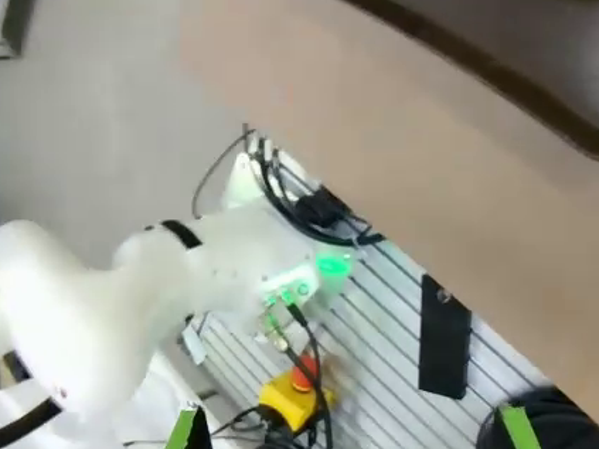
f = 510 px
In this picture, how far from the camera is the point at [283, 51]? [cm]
50.0
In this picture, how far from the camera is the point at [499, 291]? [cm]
39.3
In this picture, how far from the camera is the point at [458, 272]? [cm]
41.4
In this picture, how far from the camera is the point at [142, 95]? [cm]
195.0
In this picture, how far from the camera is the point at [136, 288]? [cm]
48.0
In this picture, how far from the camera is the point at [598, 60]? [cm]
31.0
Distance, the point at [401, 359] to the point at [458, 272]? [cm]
25.7
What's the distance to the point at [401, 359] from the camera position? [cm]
63.4
